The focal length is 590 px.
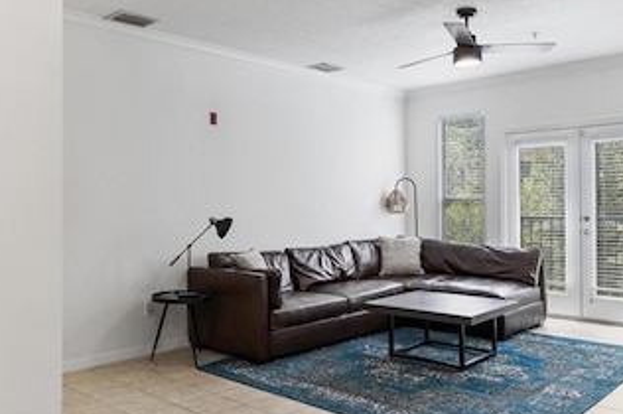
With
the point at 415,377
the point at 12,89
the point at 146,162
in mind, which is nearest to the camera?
the point at 12,89

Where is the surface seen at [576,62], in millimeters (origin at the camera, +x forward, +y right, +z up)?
(6528, 2798, 1541)

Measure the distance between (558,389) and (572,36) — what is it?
3.22 m

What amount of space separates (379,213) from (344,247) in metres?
1.22

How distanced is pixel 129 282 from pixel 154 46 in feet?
6.84

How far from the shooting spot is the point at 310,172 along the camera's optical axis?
666 cm

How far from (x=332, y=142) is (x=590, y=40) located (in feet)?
9.11

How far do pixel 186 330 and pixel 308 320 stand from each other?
47.0 inches

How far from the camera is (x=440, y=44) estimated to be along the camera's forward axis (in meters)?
5.84

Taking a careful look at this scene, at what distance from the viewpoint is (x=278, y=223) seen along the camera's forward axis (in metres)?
6.26

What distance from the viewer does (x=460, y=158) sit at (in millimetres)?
7565

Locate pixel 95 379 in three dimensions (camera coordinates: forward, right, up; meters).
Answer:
(4.24, -1.61, -1.28)

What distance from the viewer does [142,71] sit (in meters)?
5.03

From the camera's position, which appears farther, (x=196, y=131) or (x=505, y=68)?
(x=505, y=68)

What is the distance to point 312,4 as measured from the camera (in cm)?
455

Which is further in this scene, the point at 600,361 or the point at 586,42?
the point at 586,42

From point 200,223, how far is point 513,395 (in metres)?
3.00

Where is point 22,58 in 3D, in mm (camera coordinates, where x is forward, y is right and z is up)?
(1860, -947, 485)

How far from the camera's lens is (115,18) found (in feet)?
15.4

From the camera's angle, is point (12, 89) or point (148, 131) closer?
point (12, 89)

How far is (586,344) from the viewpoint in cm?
535

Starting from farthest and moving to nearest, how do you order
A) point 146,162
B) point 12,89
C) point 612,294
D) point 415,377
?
point 612,294 → point 146,162 → point 415,377 → point 12,89

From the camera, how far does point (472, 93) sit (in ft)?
24.1
